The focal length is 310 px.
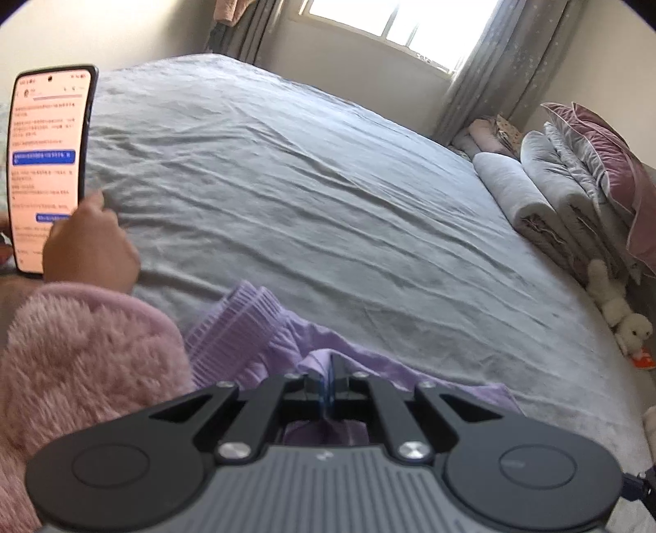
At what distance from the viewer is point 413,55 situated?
5.820ft

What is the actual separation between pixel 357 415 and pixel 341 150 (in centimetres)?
59.4

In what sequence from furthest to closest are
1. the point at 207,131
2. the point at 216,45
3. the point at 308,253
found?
the point at 216,45 > the point at 207,131 > the point at 308,253

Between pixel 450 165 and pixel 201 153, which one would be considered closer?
pixel 201 153

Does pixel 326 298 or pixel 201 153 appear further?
pixel 201 153

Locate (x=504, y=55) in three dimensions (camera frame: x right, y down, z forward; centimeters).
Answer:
(136.9, -177.1, 150.6)

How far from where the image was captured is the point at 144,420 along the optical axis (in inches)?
2.61

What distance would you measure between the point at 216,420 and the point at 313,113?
89.9 centimetres

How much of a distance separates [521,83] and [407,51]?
0.953 m

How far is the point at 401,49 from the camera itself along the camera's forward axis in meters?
1.758

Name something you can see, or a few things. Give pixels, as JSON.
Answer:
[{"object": "lit phone", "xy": [49, 163]}, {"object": "fluffy pink sleeve", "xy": [82, 361]}, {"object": "white plush toy", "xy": [623, 323]}, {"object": "mauve pillow", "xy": [603, 163]}]

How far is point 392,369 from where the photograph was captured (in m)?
0.218

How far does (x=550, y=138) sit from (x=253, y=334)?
4.391 feet

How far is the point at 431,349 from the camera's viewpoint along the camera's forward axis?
267mm

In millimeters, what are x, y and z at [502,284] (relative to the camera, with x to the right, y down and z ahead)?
(290, -6, 440)

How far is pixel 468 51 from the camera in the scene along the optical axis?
158.7 cm

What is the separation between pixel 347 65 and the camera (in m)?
1.875

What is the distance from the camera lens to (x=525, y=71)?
5.091 feet
